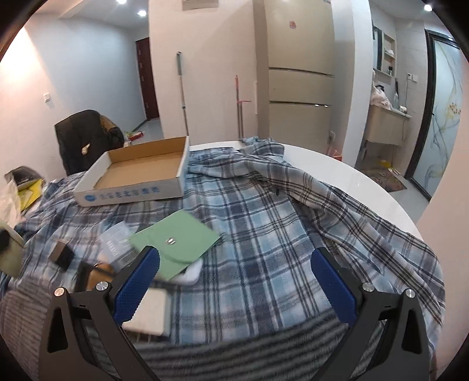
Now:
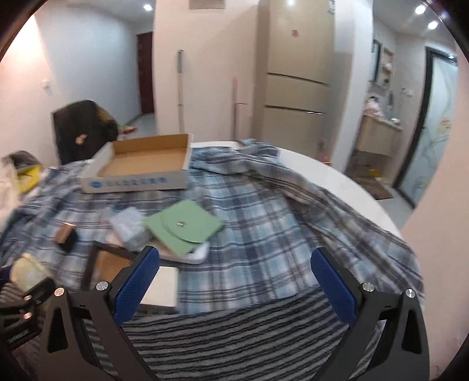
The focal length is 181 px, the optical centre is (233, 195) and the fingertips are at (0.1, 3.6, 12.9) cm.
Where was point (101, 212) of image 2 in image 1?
[96, 226]
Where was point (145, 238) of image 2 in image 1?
[133, 257]
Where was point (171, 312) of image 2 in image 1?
[161, 339]
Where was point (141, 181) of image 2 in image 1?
[134, 192]
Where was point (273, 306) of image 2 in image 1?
[272, 339]
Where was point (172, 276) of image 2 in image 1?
[162, 300]
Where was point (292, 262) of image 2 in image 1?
[299, 280]
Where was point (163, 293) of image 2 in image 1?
[151, 319]
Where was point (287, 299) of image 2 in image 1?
[289, 331]
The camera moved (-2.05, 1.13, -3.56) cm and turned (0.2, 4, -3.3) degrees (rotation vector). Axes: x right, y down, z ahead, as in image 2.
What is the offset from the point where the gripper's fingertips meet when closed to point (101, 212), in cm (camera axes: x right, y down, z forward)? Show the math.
Match in image 1: (96, 226)
Lens distortion: too large to triangulate
Depth: about 25.2 cm
Right of the camera: about -23.1 cm
Down from the camera: about 2.9 cm
Offset = (right, down, depth) - fingertips = (-23.1, 2.9, 25.2) - (0.1, 3.6, 12.9) = (-23.2, -0.7, 12.3) cm
Is that point where the fingertips would close? no
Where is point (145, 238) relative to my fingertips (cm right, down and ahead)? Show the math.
Match in image 1: (133, 257)
Lens distortion: too large to triangulate
Depth: about 20.1 cm
Right of the camera: about -11.0 cm
Down from the camera: about 5.3 cm
Offset = (right, down, depth) - fingertips = (-11.0, 5.3, 20.1) - (0.1, 3.6, 12.9) = (-11.1, 1.7, 7.2) cm
Is that point where the fingertips would close? no
